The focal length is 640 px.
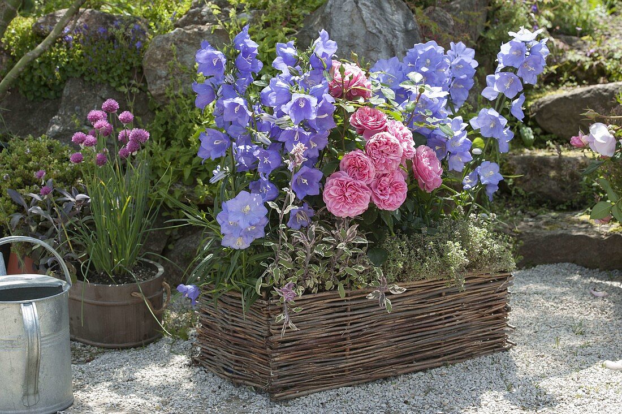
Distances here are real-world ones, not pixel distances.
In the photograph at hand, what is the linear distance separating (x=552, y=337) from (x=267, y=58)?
2334 mm

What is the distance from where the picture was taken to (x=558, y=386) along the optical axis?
2.74 meters

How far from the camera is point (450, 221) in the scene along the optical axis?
9.67 feet

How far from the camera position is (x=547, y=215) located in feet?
15.2

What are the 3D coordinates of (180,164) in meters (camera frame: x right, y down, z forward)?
(-0.78, -0.25, 3.84)

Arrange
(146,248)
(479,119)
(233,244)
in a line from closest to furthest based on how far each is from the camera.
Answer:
(233,244), (479,119), (146,248)

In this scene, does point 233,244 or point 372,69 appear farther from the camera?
point 372,69

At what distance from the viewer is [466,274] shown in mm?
2842

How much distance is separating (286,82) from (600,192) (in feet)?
9.80

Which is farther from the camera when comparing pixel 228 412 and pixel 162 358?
pixel 162 358

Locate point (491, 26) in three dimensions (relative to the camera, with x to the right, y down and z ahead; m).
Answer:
(1.54, -1.54, 5.44)

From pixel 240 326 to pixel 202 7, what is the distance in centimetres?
254

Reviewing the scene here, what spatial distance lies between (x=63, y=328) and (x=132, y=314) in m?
0.70

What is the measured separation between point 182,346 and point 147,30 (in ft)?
7.57

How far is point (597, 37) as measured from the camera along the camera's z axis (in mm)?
5934

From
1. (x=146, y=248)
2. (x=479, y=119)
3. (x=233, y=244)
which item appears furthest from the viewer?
(x=146, y=248)

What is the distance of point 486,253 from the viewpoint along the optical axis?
2.85 m

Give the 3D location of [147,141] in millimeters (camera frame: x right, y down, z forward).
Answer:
(-1018, -407, 3980)

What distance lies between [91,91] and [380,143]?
8.56ft

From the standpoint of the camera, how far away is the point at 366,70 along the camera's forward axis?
277 cm

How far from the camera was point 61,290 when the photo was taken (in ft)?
8.40

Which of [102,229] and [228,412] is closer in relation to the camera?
[228,412]

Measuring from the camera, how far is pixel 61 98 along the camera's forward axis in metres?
4.39
